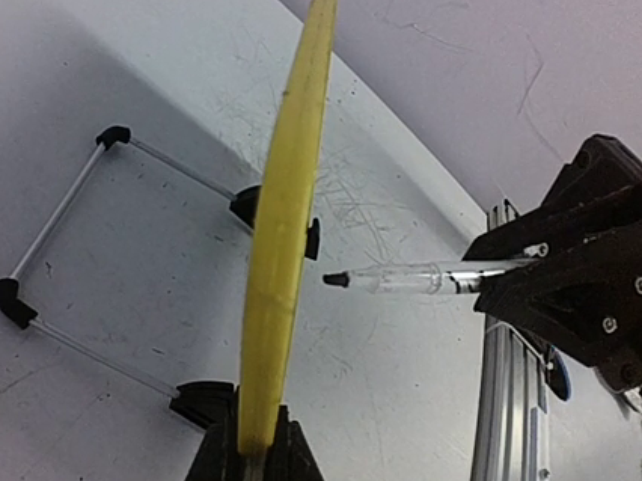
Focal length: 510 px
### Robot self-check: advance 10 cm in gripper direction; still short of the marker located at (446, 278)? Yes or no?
no

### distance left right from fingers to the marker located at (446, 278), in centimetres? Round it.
6 to the right

